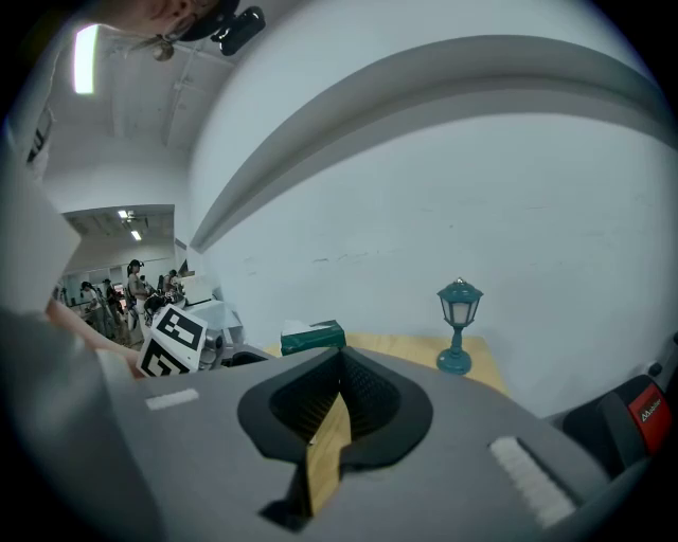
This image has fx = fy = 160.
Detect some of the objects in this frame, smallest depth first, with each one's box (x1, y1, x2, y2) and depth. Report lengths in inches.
teal lantern lamp: [436, 277, 483, 375]; 8.8 in
green tissue box: [281, 320, 346, 356]; 14.2 in

